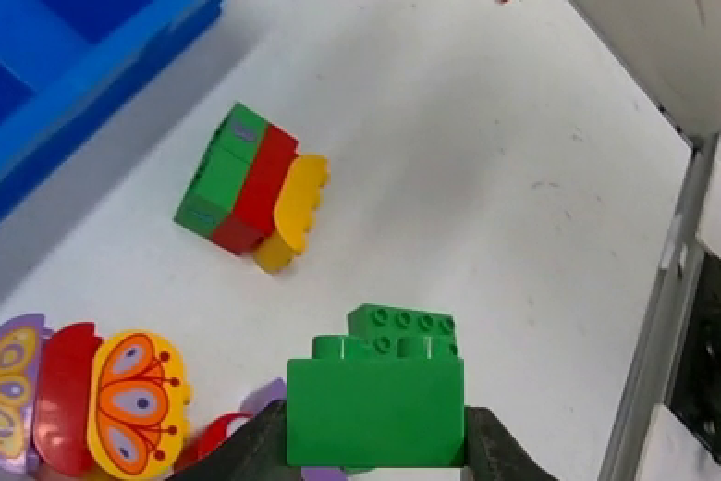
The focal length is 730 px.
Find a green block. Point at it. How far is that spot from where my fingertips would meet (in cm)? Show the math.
Where the fingertips would meet: at (379, 421), depth ≈ 14.9 cm
Green block: at (365, 407), depth ≈ 12.8 cm
Ahead = object depth - fingertip depth = 12.8 - 14.9 = -2.1 cm
Right of the fingertips ≈ -0.2 cm
Down from the fingertips ≈ -0.5 cm
Distance = sqrt(ahead^2 + right^2 + down^2) = sqrt((-2.1)^2 + (-0.2)^2 + (-0.5)^2) = 2.2 cm
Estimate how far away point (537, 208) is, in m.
0.55
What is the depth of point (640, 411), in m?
0.55
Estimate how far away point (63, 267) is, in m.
0.33
